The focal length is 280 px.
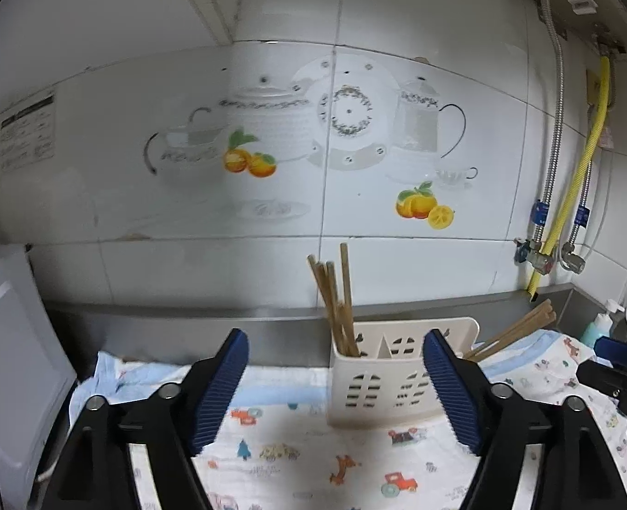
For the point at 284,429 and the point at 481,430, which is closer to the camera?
the point at 481,430

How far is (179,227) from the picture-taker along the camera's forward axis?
1.131 feet

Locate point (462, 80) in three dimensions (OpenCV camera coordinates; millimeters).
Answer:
(207, -251, 308)

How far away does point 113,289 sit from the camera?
14.31 inches

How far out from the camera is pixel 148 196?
12.68 inches

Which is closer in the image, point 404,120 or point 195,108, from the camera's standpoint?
point 195,108

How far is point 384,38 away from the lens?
0.278 meters

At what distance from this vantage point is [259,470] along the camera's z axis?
0.883 ft

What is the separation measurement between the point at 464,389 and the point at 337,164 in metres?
0.310

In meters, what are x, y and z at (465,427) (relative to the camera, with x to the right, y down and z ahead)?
(0.047, 0.055, 0.068)

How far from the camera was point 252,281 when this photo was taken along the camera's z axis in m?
0.391

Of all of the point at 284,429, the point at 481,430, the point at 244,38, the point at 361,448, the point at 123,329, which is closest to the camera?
the point at 481,430

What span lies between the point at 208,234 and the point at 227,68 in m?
0.212

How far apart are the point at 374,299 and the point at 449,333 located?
0.424 feet

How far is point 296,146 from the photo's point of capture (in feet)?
1.072

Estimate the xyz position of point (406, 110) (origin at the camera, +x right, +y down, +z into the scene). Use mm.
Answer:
(118, -190, 322)

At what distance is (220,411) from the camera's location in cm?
8.6

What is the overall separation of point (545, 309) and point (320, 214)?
0.307 metres

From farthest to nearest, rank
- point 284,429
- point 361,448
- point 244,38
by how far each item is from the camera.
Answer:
point 284,429, point 361,448, point 244,38

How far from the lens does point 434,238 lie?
402 mm

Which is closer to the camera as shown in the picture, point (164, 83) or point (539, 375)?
point (164, 83)

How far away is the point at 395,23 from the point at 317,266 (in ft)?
1.087

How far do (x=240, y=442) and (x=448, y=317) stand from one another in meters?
0.378
